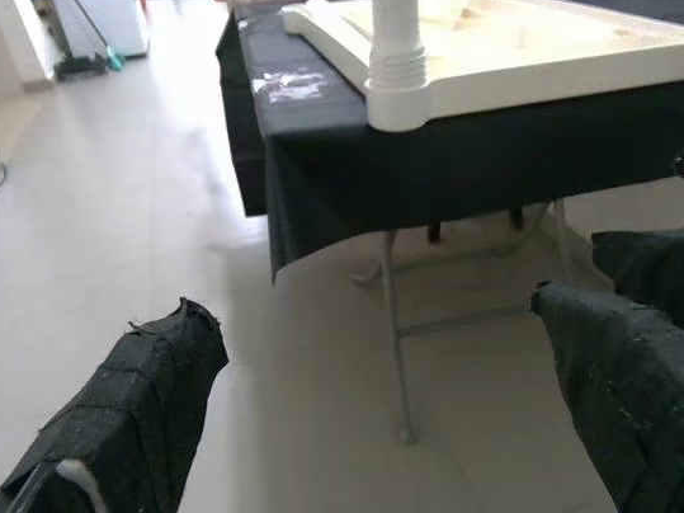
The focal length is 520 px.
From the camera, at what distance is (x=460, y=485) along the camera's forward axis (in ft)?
2.968

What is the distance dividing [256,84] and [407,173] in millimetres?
236

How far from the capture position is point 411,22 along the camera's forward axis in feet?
1.278

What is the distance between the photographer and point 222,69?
1168 mm

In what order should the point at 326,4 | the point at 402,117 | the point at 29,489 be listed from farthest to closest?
1. the point at 326,4
2. the point at 402,117
3. the point at 29,489

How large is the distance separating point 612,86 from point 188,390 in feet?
1.648

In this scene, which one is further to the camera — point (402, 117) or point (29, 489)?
point (402, 117)

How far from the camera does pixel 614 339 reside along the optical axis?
76mm

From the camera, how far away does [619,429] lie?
0.241 feet

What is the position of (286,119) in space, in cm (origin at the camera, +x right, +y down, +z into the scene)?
(-5.0, -12.3, 46.5)

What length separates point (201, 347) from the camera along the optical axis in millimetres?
94

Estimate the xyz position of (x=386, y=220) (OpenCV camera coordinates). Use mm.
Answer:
(40, -33, 465)

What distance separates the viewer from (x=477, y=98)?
0.439m

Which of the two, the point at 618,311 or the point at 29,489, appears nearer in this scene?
the point at 29,489

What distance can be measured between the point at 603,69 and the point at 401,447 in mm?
754

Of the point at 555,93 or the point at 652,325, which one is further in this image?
the point at 555,93

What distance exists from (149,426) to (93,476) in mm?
11

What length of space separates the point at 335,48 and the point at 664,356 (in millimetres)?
621

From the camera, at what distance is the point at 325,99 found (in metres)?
0.512

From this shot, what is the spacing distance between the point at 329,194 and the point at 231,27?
0.804 m

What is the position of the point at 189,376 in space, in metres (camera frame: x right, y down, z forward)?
(-0.026, 0.020, 0.088)

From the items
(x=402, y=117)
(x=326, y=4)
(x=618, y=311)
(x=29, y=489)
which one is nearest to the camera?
(x=29, y=489)

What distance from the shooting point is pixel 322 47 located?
0.683 meters
